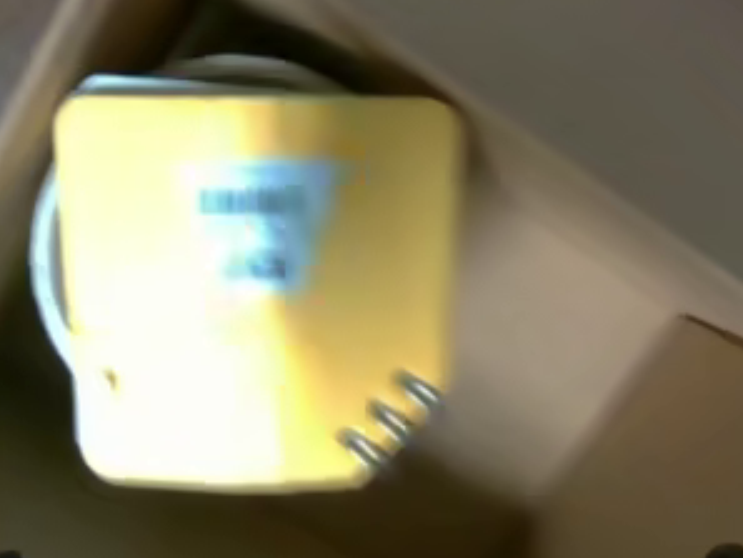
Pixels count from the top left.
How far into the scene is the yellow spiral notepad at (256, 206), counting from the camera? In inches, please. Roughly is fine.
6 inches

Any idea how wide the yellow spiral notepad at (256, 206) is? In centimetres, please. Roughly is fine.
8 centimetres

